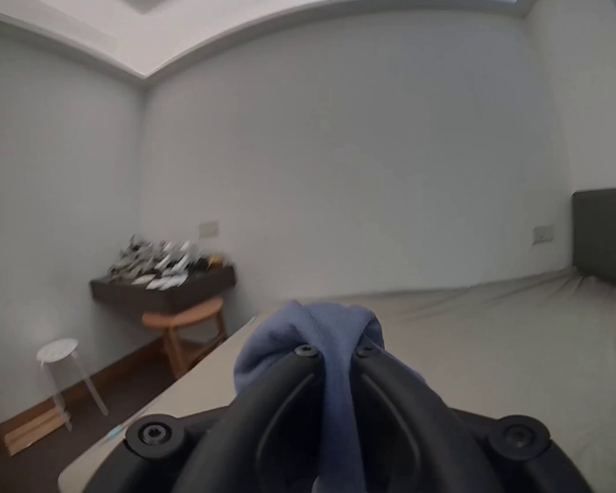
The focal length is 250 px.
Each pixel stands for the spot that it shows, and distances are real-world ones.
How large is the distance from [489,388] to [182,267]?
1.450m

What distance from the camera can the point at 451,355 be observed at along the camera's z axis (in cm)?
69.0

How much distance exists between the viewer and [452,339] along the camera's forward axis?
2.565 feet

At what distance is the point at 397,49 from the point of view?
1139mm

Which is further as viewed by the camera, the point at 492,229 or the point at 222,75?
the point at 222,75

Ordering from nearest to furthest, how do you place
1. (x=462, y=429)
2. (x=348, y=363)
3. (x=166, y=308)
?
(x=462, y=429), (x=348, y=363), (x=166, y=308)

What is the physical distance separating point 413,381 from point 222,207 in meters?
1.677

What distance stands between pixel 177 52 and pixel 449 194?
2336 mm

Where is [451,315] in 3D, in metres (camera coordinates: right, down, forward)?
(0.628, 0.320, 0.963)

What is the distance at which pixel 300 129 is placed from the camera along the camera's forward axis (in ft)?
4.540

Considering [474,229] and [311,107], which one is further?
[311,107]

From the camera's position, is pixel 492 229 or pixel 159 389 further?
pixel 159 389

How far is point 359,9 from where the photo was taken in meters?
1.102

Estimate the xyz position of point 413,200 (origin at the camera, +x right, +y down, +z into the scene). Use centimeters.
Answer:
(57.9, -25.1, 126.8)

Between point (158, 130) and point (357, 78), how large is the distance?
160.4cm

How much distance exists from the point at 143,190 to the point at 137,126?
1.893 ft

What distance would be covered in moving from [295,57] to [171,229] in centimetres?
151.8

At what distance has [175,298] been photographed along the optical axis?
1119 millimetres

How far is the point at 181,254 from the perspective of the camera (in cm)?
136.5

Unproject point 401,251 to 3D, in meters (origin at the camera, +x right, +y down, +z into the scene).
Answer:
(0.521, 0.033, 1.327)

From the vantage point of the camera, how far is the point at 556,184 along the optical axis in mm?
977

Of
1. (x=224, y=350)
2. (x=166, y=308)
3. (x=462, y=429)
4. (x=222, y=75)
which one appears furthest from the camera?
(x=222, y=75)

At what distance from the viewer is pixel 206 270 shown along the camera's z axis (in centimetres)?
144.6
